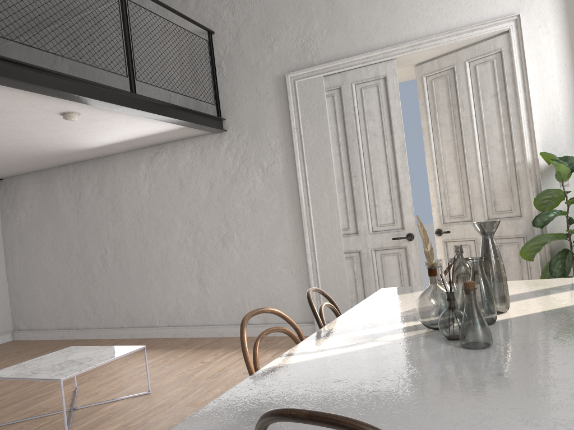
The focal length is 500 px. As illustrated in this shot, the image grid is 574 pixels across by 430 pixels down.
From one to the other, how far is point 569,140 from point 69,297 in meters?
6.46

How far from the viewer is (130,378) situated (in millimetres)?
4621

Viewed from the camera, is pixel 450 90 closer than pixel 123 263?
Yes

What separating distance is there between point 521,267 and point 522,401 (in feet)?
13.0

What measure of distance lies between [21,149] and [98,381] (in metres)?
2.82

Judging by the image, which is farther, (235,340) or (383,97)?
(235,340)

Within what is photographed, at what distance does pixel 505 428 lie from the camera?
39.8 inches

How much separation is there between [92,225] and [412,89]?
1592 inches

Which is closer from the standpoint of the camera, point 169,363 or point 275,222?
point 169,363

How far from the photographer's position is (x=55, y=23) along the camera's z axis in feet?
22.8

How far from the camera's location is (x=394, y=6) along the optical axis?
5.05 m

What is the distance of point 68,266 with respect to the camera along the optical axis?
23.2 feet

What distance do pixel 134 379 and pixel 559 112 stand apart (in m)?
4.57

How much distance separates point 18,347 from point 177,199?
10.4ft

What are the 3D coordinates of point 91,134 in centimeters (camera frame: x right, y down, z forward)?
(-209, -91, 533)

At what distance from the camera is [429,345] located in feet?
5.55

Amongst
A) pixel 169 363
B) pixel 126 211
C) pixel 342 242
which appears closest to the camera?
pixel 169 363

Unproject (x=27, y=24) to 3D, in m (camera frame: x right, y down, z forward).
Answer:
(-3.59, -2.70, 6.88)

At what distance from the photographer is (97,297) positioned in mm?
6860

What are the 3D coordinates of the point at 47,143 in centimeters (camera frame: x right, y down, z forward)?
(-266, -84, 551)

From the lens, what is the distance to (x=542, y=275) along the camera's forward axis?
4425mm

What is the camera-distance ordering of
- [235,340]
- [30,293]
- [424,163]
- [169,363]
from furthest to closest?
1. [424,163]
2. [30,293]
3. [235,340]
4. [169,363]

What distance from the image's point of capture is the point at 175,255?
629 centimetres
